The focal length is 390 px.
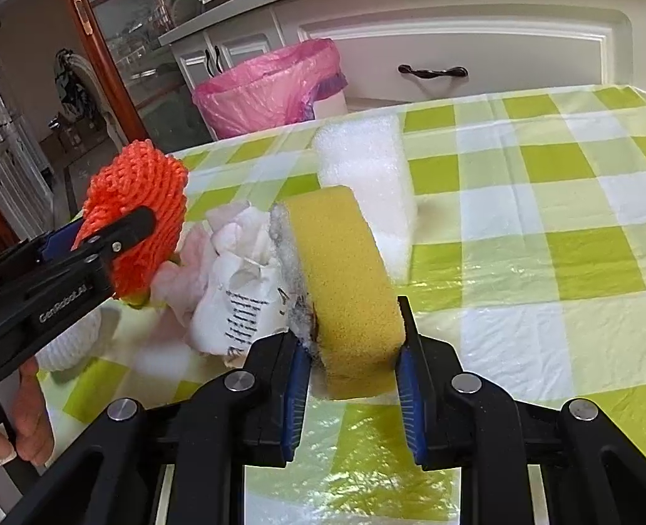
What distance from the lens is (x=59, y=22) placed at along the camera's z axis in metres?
3.569

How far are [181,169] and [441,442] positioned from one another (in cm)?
22.4

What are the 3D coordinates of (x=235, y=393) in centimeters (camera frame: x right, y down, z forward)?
(-1.9, 2.9, 8.0)

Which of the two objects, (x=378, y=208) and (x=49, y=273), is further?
(x=378, y=208)

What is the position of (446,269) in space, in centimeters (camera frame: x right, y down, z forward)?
(7.6, 0.5, 23.1)

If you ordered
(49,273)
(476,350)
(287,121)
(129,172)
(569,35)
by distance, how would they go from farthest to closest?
(287,121) > (569,35) > (129,172) > (476,350) > (49,273)

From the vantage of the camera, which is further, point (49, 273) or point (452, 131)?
point (452, 131)

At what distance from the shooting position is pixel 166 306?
0.295 metres

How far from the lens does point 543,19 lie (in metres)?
0.340

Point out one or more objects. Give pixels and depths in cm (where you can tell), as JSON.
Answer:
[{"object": "yellow sponge", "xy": [345, 275], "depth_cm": 10.5}, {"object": "white foam net", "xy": [69, 340]}]

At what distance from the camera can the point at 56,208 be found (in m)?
2.821

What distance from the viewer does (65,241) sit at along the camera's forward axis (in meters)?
0.212

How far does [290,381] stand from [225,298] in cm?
13.1

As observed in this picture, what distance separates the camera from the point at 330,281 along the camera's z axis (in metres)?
0.104

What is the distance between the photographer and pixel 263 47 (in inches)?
31.94

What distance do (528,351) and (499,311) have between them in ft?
0.102

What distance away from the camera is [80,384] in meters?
0.259
